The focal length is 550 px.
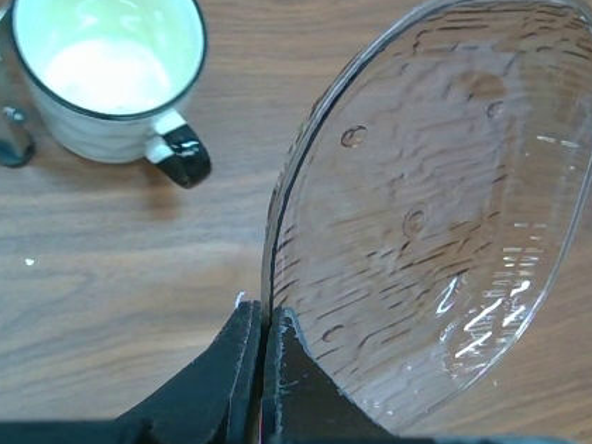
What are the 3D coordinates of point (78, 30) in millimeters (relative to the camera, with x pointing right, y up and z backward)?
(-123, 108, -310)

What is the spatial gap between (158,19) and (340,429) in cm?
30.0

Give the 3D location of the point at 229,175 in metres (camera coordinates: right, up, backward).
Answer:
(-0.043, 0.029, -0.351)

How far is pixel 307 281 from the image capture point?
6.20 inches

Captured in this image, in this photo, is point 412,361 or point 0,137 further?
point 0,137

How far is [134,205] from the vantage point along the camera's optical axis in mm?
329

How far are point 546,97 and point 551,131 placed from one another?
0.58 inches

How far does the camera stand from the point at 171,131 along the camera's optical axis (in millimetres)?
267

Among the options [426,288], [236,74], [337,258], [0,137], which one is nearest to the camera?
[337,258]

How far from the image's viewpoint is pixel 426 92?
156 mm

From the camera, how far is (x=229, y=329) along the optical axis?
12.0 centimetres

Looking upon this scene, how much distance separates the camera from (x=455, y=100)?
0.16 m

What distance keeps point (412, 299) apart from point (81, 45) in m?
0.25

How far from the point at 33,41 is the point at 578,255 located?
15.76 inches

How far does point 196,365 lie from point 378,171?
8.5 centimetres

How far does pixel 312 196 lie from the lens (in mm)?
148

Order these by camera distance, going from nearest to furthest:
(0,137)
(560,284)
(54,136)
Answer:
(0,137) < (54,136) < (560,284)

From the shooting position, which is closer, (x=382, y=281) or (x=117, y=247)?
(x=382, y=281)

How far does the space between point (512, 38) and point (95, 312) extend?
25.5cm

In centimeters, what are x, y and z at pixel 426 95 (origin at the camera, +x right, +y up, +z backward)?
(3.7, 3.6, -15.6)

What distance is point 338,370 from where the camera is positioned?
0.18m

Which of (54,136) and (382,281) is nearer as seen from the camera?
(382,281)

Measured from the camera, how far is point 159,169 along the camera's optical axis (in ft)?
1.11
